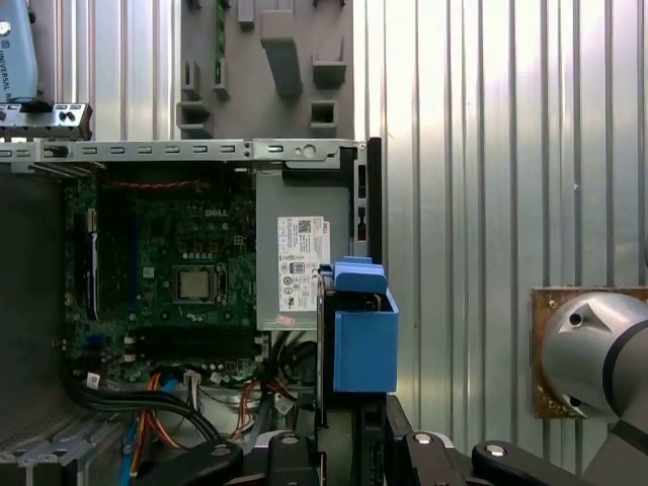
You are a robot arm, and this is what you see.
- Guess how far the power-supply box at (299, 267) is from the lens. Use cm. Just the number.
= 32.9
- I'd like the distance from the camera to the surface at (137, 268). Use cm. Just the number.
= 46.8
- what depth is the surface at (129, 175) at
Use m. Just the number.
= 0.328
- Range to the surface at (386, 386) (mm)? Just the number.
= 124
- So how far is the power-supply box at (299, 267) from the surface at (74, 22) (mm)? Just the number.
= 439
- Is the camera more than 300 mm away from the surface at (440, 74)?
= Yes
